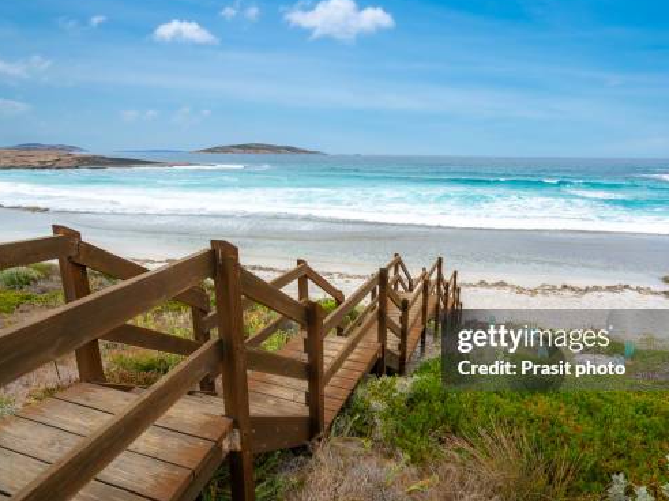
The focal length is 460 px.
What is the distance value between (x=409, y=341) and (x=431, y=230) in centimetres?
1743

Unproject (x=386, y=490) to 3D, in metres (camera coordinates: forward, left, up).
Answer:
(3.05, -0.35, -1.62)

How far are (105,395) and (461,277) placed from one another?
13370mm

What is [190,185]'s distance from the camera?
49650 millimetres

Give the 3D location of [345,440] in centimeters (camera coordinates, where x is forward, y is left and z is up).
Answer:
(397, -10, -166)

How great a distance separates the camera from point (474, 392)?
4.73 meters

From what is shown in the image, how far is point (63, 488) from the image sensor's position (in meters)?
1.69

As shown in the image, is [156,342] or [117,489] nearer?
[117,489]

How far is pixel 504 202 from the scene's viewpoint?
3725cm

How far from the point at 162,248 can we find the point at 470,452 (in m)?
17.4

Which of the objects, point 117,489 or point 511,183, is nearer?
point 117,489

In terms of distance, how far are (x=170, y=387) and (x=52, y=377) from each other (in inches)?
155

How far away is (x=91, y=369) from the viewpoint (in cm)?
349

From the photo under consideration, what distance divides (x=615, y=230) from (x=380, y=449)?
25.5 m

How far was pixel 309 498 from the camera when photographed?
9.92 ft

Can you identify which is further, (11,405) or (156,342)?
(11,405)

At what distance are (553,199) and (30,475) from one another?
42.6 metres

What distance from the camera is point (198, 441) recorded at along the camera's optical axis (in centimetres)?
270

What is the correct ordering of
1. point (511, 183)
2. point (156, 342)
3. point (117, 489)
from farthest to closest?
1. point (511, 183)
2. point (156, 342)
3. point (117, 489)

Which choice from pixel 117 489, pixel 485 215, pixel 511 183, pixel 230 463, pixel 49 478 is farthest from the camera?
pixel 511 183

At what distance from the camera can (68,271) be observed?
312cm

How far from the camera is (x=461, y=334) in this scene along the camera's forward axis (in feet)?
25.9

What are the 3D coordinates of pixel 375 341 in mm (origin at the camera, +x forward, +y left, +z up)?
(6060, -550, -1206)
